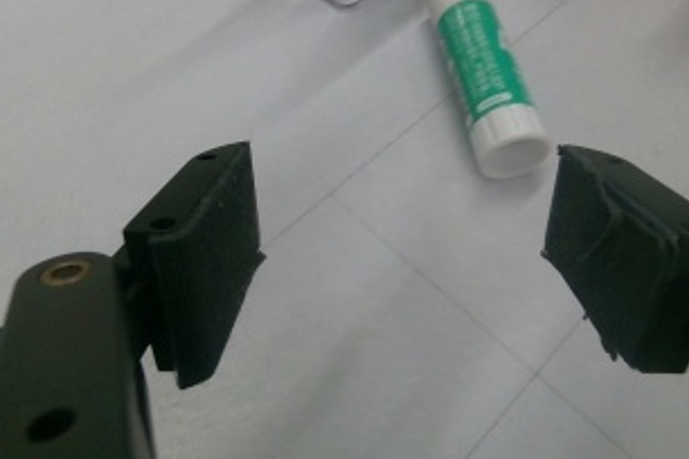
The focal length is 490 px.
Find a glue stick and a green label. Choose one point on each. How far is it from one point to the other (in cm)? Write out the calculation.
Glue stick: pixel (503, 122), depth ~ 16.5 cm
Green label: pixel (482, 64), depth ~ 17.7 cm
Offset in the image plane ~ 2.4 cm
Depth offset = 17.7 - 16.5 = 1.2 cm
Straight-line distance = sqrt(offset in the image plane**2 + depth offset**2) = sqrt(2.4**2 + 1.2**2) = 2.7 cm
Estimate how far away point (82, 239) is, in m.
0.176
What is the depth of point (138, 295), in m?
0.076
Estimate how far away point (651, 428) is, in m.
0.139
